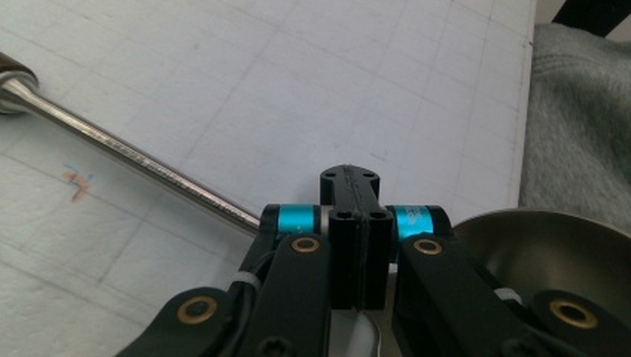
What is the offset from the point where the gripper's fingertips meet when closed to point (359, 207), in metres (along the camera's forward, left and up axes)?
(-0.036, -0.001, 0.001)

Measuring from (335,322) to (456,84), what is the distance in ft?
0.404

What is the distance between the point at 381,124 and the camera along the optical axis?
0.440 feet

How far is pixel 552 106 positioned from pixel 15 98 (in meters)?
0.273

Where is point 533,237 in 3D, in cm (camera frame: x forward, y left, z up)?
(9.4, -6.4, -1.7)

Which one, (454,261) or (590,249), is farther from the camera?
(590,249)

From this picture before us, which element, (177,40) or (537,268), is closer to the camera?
(537,268)

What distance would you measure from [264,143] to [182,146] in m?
0.028

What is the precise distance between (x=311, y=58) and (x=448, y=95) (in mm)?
65

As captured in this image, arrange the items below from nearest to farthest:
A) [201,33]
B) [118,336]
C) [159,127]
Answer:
[118,336], [159,127], [201,33]

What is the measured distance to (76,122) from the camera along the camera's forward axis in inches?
4.02

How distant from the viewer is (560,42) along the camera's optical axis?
0.818ft

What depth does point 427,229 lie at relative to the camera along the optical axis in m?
0.075

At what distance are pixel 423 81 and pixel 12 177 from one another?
15.7 cm

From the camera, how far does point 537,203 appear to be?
0.622ft

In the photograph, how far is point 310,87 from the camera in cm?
13.4

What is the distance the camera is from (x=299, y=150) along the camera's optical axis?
121mm

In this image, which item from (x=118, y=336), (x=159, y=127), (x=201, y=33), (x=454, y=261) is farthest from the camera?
(x=201, y=33)

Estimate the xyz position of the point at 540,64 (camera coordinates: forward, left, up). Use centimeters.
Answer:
(22.2, -15.6, 7.9)

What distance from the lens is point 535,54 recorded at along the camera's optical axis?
232 millimetres

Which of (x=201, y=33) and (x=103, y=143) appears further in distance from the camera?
(x=201, y=33)

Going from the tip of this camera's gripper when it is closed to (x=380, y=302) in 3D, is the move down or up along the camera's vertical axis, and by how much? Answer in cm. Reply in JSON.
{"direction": "down", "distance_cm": 2.2}

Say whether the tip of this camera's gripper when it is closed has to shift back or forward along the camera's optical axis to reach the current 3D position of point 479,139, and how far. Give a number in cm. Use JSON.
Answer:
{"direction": "forward", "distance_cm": 2.9}

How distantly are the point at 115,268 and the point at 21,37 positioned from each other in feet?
0.308

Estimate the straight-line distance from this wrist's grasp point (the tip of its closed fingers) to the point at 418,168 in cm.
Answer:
3.7

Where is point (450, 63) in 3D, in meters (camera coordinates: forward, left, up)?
(0.159, -0.066, 0.057)

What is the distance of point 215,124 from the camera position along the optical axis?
0.387 ft
